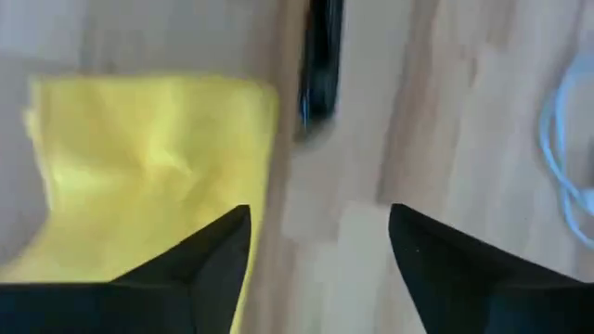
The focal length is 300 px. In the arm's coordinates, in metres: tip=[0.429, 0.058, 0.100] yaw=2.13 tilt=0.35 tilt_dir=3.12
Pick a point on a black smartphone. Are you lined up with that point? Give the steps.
Black smartphone: at (321, 65)
Where the gripper would land: (283, 184)
Offset right in the picture ≈ 0.025 m
Offset up in the picture ≈ 0.080 m
Picture right, in the arm's axes = (cos(yaw), sin(yaw)) = (cos(2.13), sin(2.13)) = (-0.531, 0.848)
Picture up, in the arm's axes = (-sin(yaw), cos(yaw)) = (-0.848, -0.531)
Move = offset right · picture right + offset up · picture up = 0.025 · (-0.531, 0.848) + 0.080 · (-0.848, -0.531) = (-0.081, -0.021) m
New position = tip + move = (0.429, 0.058) + (-0.081, -0.021) = (0.348, 0.037) m
Length of the move = √((-0.081)² + (-0.021)²) = 0.084 m
Lined up (within 0.02 m)? 0.084 ≥ 0.02, so no
